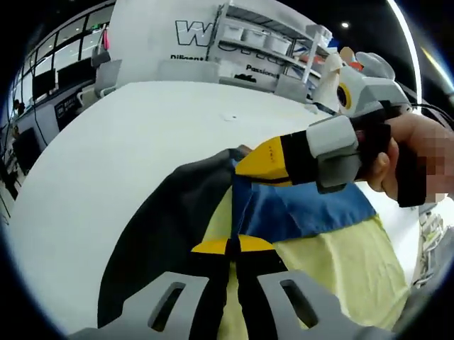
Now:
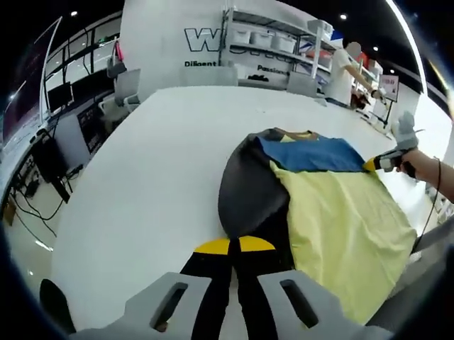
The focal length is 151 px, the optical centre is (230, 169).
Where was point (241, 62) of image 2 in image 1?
[229, 60]
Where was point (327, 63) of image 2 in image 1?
[320, 69]
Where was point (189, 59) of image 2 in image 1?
[176, 53]
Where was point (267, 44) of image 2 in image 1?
[260, 43]
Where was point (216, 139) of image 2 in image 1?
[144, 165]
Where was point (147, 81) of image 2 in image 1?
[128, 73]
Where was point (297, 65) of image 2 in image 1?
[289, 68]
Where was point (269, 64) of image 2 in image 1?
[260, 65]
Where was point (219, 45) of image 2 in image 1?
[209, 41]
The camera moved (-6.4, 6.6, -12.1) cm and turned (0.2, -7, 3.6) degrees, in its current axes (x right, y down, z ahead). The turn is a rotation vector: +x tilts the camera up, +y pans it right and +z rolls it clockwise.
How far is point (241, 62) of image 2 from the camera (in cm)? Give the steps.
Same point in image 1: (229, 60)
Lens distortion: too large to triangulate
Estimated depth ≈ 214.1 cm
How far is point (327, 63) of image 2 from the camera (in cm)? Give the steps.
Same point in image 1: (320, 69)
Lens distortion: too large to triangulate
Estimated depth ≈ 188.9 cm
